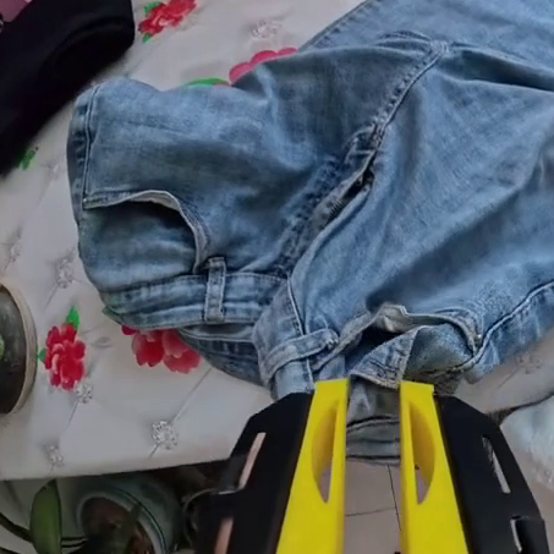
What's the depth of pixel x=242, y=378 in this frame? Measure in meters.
0.315 meters
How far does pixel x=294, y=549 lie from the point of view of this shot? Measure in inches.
2.2 inches
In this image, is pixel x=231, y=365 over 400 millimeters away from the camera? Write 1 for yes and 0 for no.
0
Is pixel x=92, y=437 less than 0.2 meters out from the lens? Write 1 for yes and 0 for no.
0
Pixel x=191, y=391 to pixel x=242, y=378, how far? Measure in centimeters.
5.7 centimeters
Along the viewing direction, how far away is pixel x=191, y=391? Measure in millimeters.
327 millimeters
